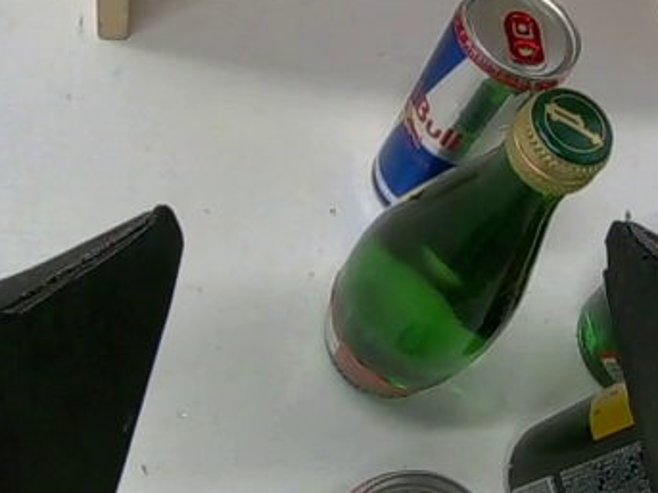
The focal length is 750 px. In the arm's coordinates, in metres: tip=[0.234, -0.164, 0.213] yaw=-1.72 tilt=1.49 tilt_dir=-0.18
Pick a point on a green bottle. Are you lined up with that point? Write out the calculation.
Green bottle: pixel (432, 279)
Spot straight below the gripper: (230, 450)
Error right in the image ≈ 0.045 m
Error up in the image ≈ 0.037 m
Image right, in the arm's axes = (cos(yaw), sin(yaw)) = (cos(-1.72), sin(-1.72)) = (-0.149, -0.989)
Image up, in the arm's axes = (-sin(yaw), cos(yaw)) = (0.989, -0.149)
Move = error right × image right + error up × image up = 0.045 × (-0.149, -0.989) + 0.037 × (0.989, -0.149) = (0.030, -0.050) m
New position = tip + move = (0.234, -0.164) + (0.030, -0.050) = (0.264, -0.214) m
Length of the move = √(0.030² + (-0.050)²) = 0.058 m
Lined up (within 0.02 m)? 0.058 ≥ 0.02, so no
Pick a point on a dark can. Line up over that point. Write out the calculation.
Dark can: pixel (578, 476)
Spot straight below the gripper: (230, 450)
Error right in the image ≈ 0.122 m
Error up in the image ≈ -0.012 m
Image right, in the arm's axes = (cos(yaw), sin(yaw)) = (cos(-1.72), sin(-1.72)) = (-0.149, -0.989)
Image up, in the arm's axes = (-sin(yaw), cos(yaw)) = (0.989, -0.149)
Move = error right × image right + error up × image up = 0.122 × (-0.149, -0.989) + (-0.012) × (0.989, -0.149) = (-0.030, -0.119) m
New position = tip + move = (0.234, -0.164) + (-0.030, -0.119) = (0.204, -0.283) m
Length of the move = √((-0.030)² + (-0.119)²) = 0.123 m
Lined up before the move (within 0.02 m)? 0.123 ≥ 0.02, so no
